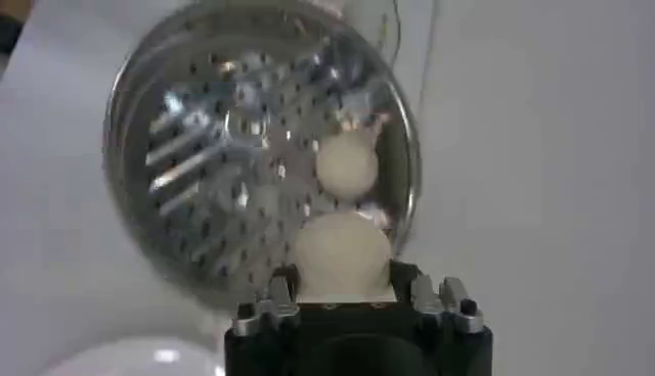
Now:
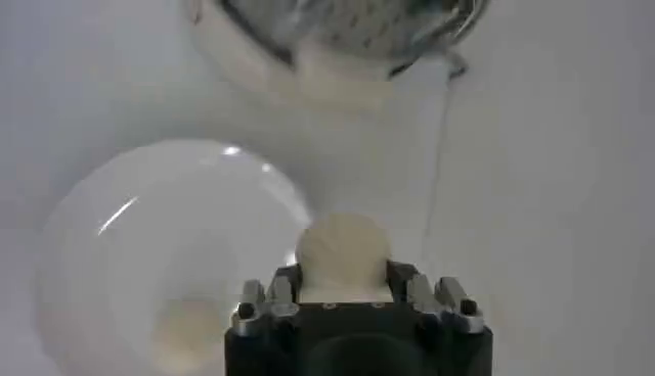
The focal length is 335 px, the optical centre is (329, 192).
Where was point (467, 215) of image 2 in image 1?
out of view
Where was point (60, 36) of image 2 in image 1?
[13, 241]
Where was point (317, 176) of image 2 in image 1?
hidden
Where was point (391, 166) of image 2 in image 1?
hidden
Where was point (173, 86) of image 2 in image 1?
[122, 275]
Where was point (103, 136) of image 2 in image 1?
[43, 335]
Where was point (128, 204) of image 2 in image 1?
out of view
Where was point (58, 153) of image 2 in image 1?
out of view
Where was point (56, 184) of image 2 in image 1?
out of view
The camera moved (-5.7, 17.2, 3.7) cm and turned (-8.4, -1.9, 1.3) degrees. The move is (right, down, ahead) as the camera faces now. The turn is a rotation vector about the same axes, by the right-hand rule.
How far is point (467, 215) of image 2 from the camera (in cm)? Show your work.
In image 1: out of view, so can't triangulate
Depth ≈ 48.5 cm
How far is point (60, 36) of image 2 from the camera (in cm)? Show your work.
In image 1: (13, 241)
Lens distortion: small
Without the rotation = (13, 241) rotated by (8.4, 1.9, -1.3) degrees = (37, 198)
Disparity in y = 198 - 36 = 162 px
Pixels from centre = 198 - 192 = 6 px
Depth = (focal length × move down - pixels from centre × move ahead) / disparity = (335 × 17.2 - 6 × 3.7) / 162 = (5762 - 22.2) / 162 = 5739.8 / 162 = 35.4 cm
